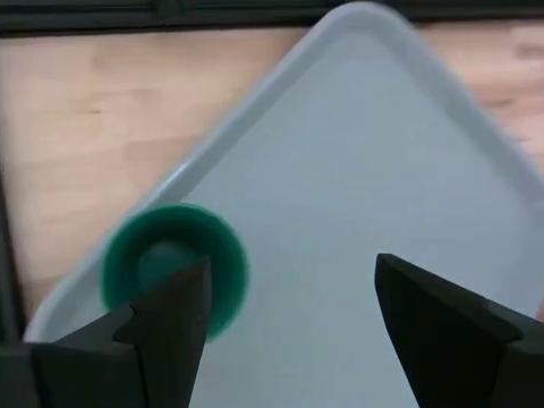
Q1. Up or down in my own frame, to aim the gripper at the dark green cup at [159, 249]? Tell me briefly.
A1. The gripper should go down.

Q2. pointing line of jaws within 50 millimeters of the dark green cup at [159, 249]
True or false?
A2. False.

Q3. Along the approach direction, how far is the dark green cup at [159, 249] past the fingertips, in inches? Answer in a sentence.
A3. Along the gripper's pointing direction, the dark green cup at [159, 249] lies ahead of the fingertips by 6.6 inches.

